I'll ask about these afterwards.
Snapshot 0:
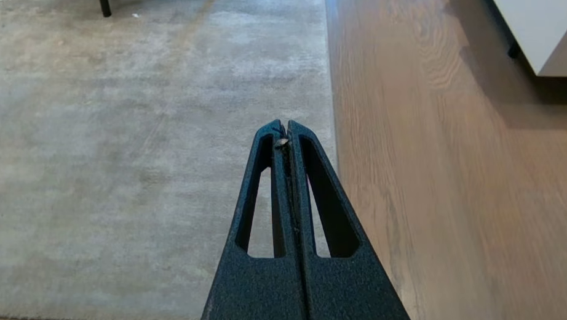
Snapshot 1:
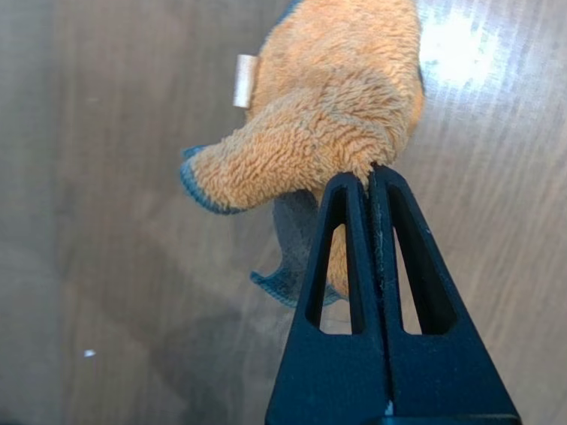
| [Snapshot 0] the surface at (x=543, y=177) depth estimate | 0.943 meters. |
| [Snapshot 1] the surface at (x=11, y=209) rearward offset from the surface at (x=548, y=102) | 0.084 meters. |
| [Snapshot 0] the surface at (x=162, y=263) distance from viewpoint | 0.787 meters. |
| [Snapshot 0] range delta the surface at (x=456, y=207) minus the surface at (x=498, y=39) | -0.385 meters. |
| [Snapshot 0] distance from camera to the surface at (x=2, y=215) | 0.838 meters. |
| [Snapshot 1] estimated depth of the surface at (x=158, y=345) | 0.483 meters. |
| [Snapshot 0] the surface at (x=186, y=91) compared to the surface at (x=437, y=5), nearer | The surface at (x=186, y=91). |
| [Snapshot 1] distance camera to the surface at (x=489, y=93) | 0.366 meters. |
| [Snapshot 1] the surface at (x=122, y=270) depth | 0.457 meters. |
